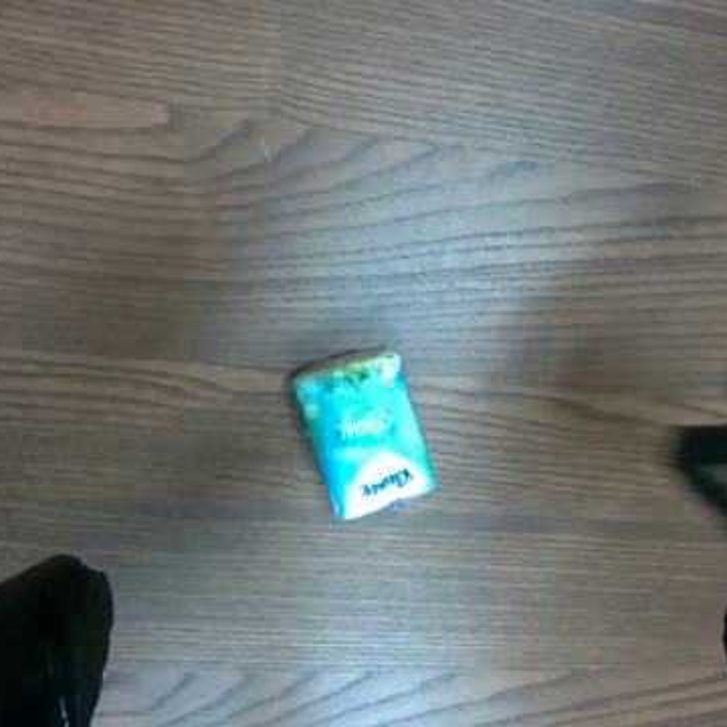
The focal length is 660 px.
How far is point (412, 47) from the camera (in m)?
0.33
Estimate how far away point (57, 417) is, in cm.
31.6
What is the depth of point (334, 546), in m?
0.35
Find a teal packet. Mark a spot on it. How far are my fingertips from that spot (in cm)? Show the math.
Where the fingertips would meet: at (407, 598), depth ≈ 9.5 cm
Teal packet: at (350, 386), depth ≈ 31.0 cm
Forward = object depth − fingertip depth = 31.0 − 9.5 = 21.5 cm
Right of the fingertips ≈ -2.9 cm
Down from the fingertips ≈ -2.4 cm
Distance = √(forward² + right² + down²) = √(21.5² + (-2.9)² + (-2.4)²) = 21.8 cm
